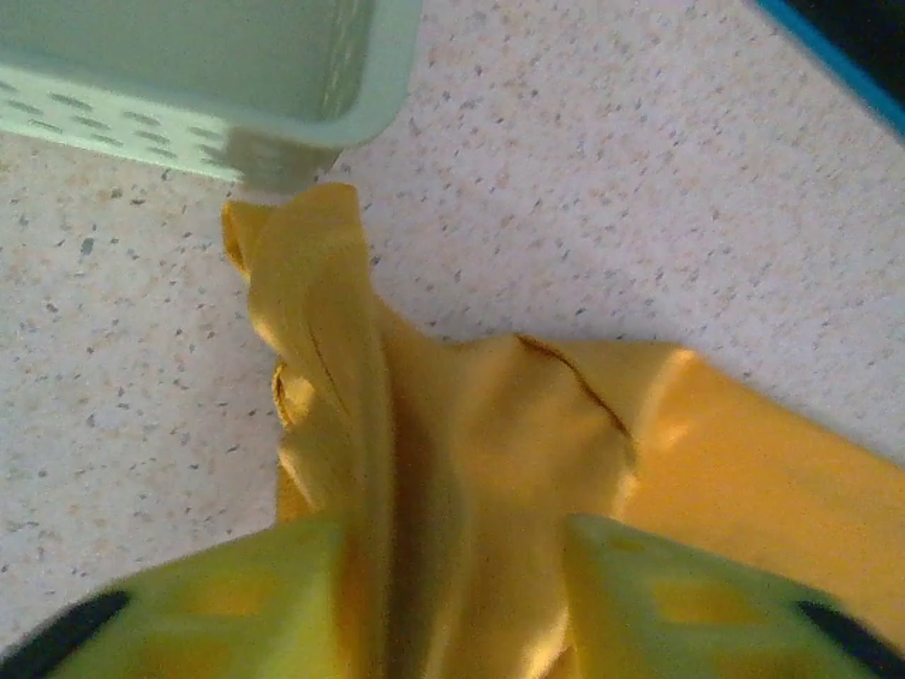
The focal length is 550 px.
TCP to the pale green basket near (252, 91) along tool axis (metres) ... 0.142
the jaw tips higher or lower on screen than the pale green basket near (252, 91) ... lower
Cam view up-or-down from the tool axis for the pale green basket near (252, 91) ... up
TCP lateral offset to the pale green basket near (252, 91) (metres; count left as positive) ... 0.074
